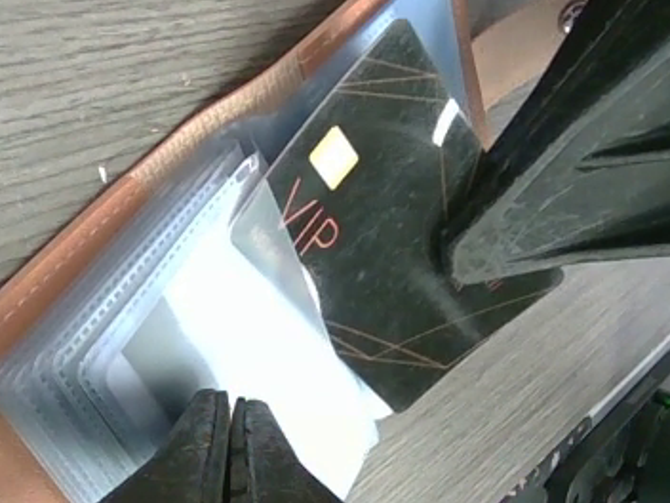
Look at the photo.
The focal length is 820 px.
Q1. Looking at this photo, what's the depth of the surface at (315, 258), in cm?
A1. The camera is 17.0 centimeters from the surface at (315, 258).

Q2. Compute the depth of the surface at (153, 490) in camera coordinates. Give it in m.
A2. Roughly 0.093 meters.

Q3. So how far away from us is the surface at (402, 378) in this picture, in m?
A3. I'd estimate 0.200 meters.

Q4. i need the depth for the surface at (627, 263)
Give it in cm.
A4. I'd estimate 39.2 centimeters.

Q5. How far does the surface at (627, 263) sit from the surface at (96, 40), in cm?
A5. Around 31.1 centimeters, point to point.

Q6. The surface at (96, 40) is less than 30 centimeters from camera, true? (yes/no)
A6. yes

